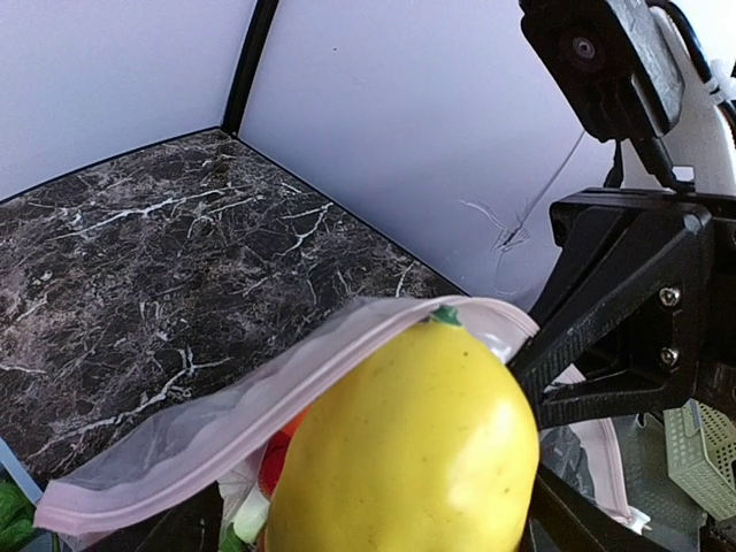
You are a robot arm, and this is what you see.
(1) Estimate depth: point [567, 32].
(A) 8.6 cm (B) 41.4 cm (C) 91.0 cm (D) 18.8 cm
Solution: (A) 8.6 cm
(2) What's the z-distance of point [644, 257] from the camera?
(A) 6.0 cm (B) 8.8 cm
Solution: (B) 8.8 cm
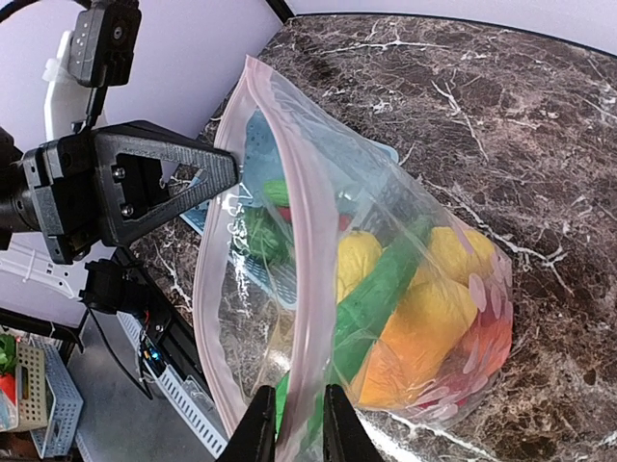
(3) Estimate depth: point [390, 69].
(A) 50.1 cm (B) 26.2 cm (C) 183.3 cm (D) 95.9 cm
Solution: (A) 50.1 cm
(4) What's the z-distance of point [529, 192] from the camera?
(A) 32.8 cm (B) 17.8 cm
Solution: (A) 32.8 cm
